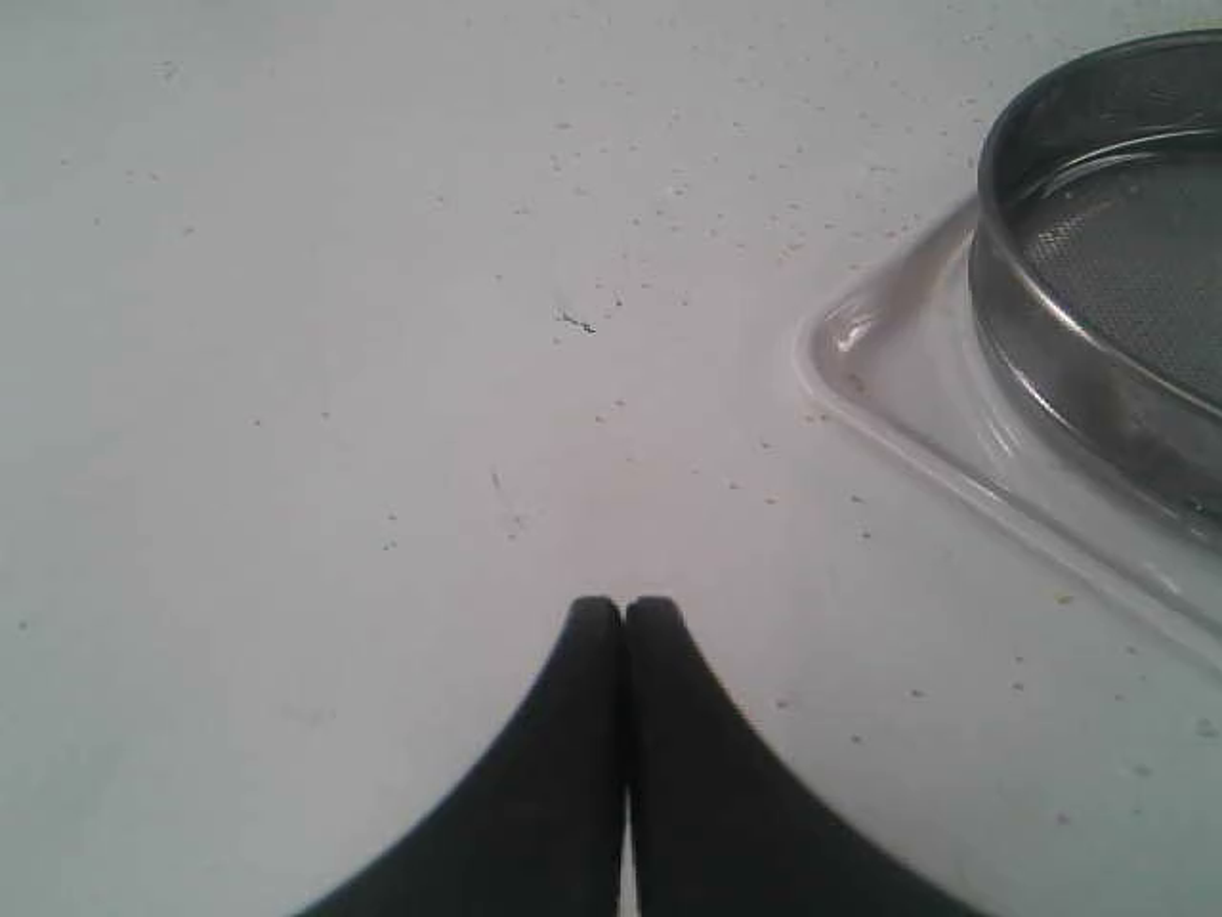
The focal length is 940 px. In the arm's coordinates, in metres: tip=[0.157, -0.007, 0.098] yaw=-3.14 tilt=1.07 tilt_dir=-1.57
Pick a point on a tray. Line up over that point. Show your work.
Tray: at (898, 373)
Where the gripper would land: (607, 894)
Gap right in the picture ≈ 0.091 m
Gap up in the picture ≈ 0.151 m
Picture right, in the arm's axes = (cos(yaw), sin(yaw)) = (cos(-3.14), sin(-3.14)) = (-1.000, -0.002)
Picture up, in the arm's axes = (-sin(yaw), cos(yaw)) = (0.002, -1.000)
Move = gap right × picture right + gap up × picture up = 0.091 × (-1.000, -0.002) + 0.151 × (0.002, -1.000) = (-0.091, -0.151) m
New position = tip + move = (0.157, -0.007) + (-0.091, -0.151) = (0.066, -0.158) m
Length of the move = √((-0.091)² + (-0.151)²) = 0.176 m
Lined up already (within 0.02 m)? 0.176 ≥ 0.02, so no
